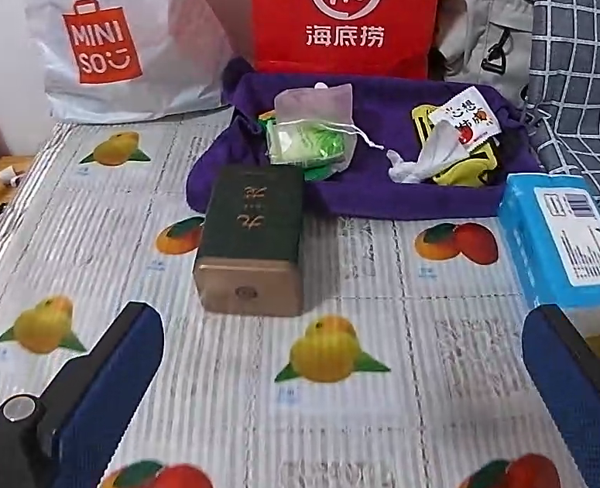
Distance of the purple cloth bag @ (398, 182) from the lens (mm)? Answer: Approx. 482 millimeters.
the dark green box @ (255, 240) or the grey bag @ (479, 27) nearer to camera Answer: The dark green box.
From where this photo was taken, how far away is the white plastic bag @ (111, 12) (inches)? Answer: Approx. 16.7 inches.
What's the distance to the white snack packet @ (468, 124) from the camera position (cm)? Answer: Approx. 47.2 centimeters.
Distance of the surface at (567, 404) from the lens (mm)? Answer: Approx. 86 millimeters.
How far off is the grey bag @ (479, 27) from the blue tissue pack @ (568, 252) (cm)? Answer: Approx. 34.1 centimeters.
